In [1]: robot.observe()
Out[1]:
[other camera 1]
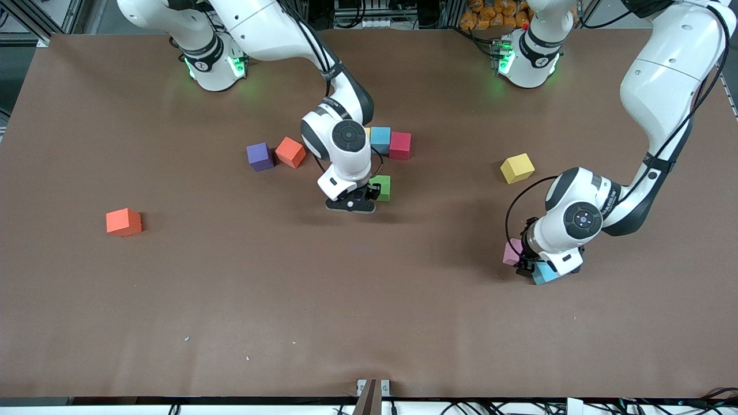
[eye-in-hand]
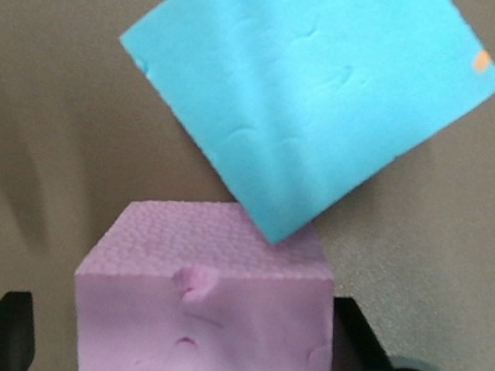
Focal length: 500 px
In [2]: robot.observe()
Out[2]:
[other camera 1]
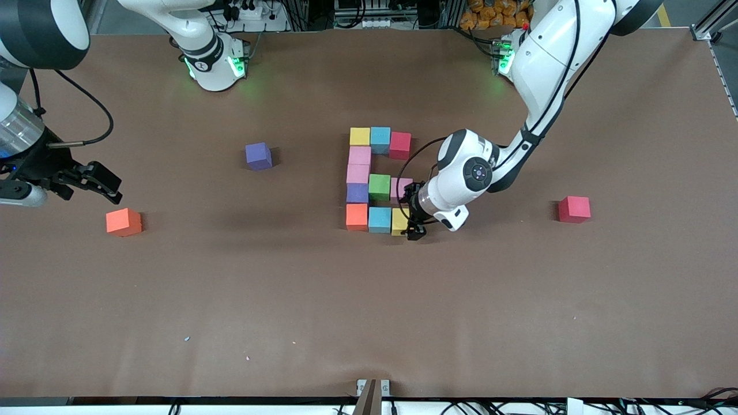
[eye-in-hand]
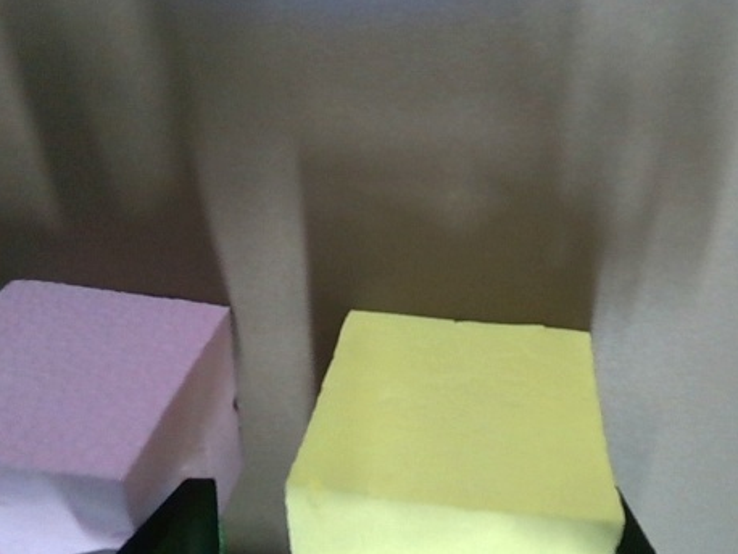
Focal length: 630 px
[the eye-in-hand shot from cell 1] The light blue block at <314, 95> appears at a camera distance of 10.8 cm.
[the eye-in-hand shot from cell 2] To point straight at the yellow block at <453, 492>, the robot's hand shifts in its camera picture up.
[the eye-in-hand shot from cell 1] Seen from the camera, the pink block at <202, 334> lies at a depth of 11.1 cm.
